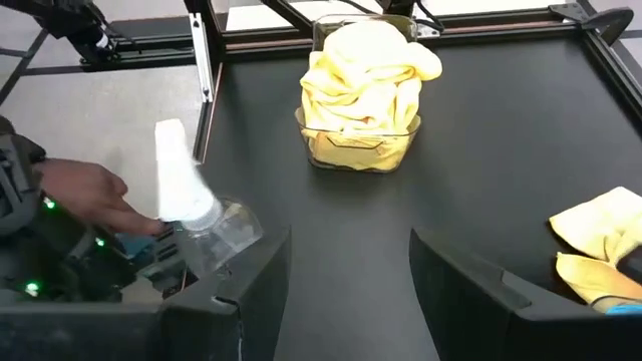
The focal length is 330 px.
(1) Tell me which way, left or right, the TCP should go for the yellow-filled basket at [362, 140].
Solution: right
(2) How far must I push the gripper forward so the fingertips line up with the yellow-filled basket in centimetres? A rough figure will do. Leave out the unit.
Solution: 32
